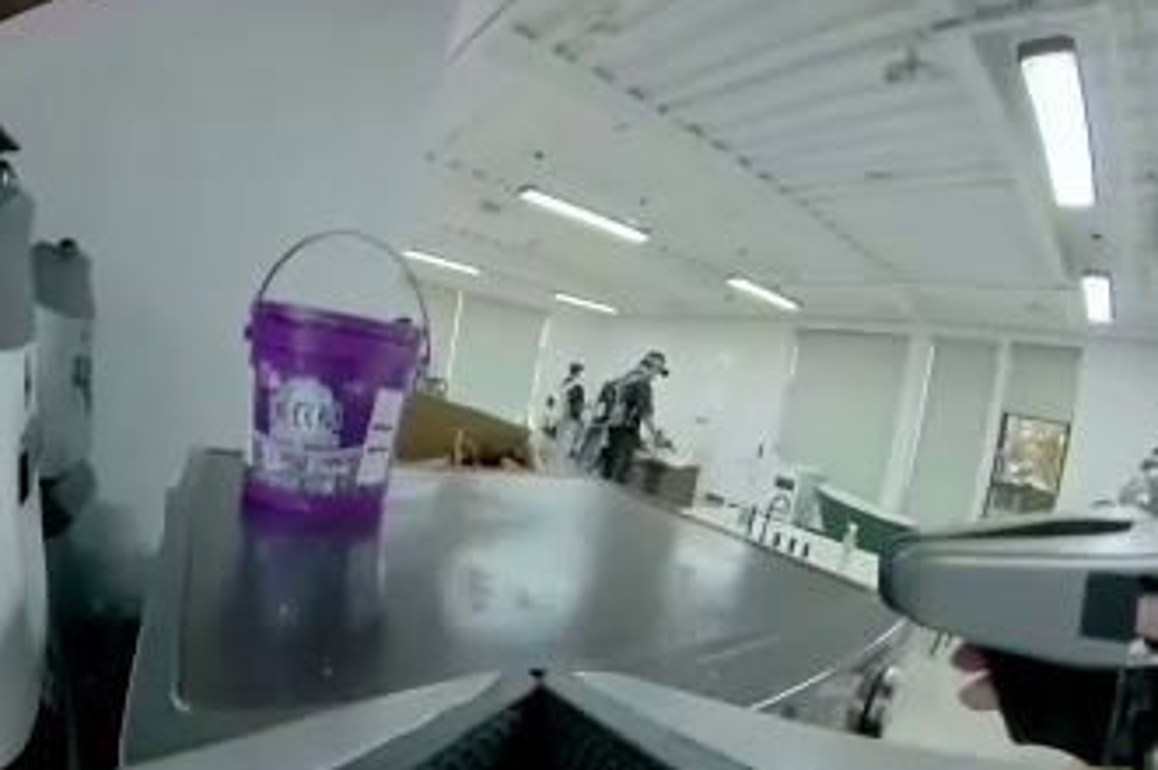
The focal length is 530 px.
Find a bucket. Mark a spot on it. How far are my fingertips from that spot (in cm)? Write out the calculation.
Where the fingertips would meet: pixel (563, 645), depth ≈ 11.0 cm
Bucket: pixel (337, 376), depth ≈ 41.0 cm
Forward = object depth - fingertip depth = 41.0 - 11.0 = 30.0 cm
Right of the fingertips ≈ -16.1 cm
Down from the fingertips ≈ -7.5 cm
Straight-line distance = √(forward² + right² + down²) = √(30.0² + (-16.1)² + (-7.5)²) = 34.9 cm
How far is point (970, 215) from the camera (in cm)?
270.6
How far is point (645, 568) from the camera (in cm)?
44.0
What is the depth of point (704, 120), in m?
2.71
